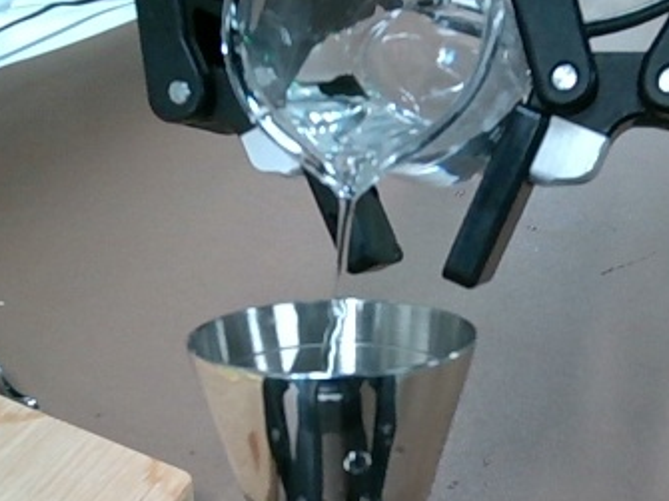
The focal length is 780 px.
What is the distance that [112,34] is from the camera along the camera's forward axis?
1.967 ft

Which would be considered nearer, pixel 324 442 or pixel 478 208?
pixel 324 442

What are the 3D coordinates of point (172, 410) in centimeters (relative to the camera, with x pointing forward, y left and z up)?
(27.9, 5.8, -5.8)

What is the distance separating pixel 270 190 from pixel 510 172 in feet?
0.864

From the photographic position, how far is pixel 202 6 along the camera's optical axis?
18.9 cm

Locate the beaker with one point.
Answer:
(378,24)

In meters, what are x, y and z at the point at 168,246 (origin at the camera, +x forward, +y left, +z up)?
(0.370, 0.077, 0.001)

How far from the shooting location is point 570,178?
17.2 cm

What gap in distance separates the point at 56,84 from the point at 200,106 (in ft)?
1.172

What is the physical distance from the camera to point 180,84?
0.190m

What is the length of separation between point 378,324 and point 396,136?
4.0 centimetres

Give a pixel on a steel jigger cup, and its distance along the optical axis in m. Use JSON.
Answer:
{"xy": [330, 436], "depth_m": 0.105}

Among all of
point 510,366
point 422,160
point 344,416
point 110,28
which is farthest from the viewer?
point 110,28

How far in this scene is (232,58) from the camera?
0.557 feet

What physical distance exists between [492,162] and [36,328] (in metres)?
0.209

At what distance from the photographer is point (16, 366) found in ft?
0.954

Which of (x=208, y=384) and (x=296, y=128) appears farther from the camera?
(x=296, y=128)

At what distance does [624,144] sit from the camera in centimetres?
53.5

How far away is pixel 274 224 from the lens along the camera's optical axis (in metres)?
0.396
